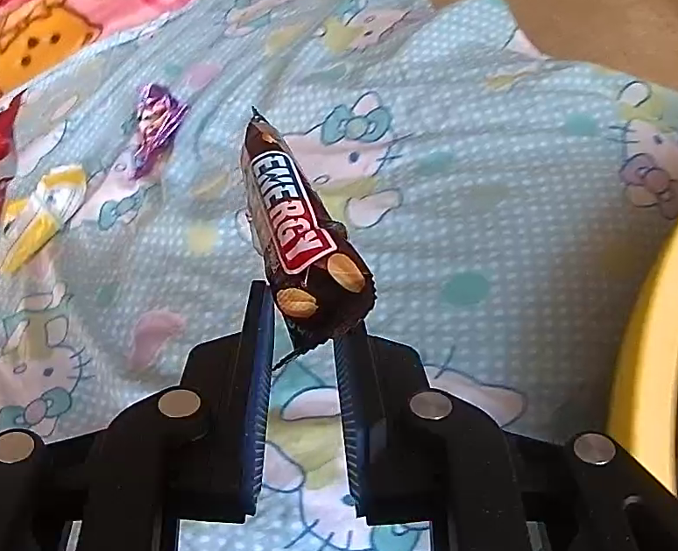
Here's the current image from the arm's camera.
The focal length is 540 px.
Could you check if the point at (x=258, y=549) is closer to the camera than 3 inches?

no

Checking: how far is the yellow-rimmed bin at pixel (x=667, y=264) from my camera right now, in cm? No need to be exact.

about 16 centimetres

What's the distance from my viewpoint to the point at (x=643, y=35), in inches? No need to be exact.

about 12 inches

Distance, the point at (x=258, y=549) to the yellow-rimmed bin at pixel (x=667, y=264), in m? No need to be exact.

about 0.18 metres

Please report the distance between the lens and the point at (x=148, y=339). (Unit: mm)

about 262 millimetres

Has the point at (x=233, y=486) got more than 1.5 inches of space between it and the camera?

yes

